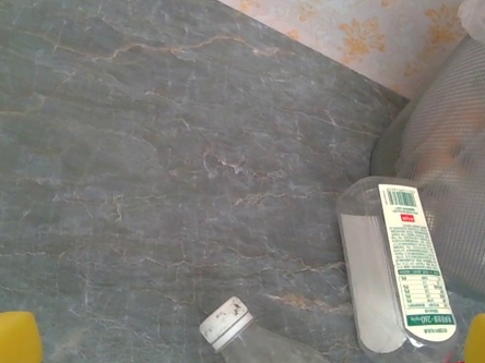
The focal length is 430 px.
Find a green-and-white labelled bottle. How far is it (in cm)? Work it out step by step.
Position in the image: (400, 285)
Edge pixels: (355, 314), (448, 298)
Span in the image = √((448 - 355)² + (314 - 298)²) = 94 px
Real span ≈ 6.7 cm
Distance = focal length × real span / span in the image = 430 × 6.7 / 94 = 30.6 cm
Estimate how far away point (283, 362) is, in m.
0.251
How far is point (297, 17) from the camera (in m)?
0.510
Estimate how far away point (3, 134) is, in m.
0.329
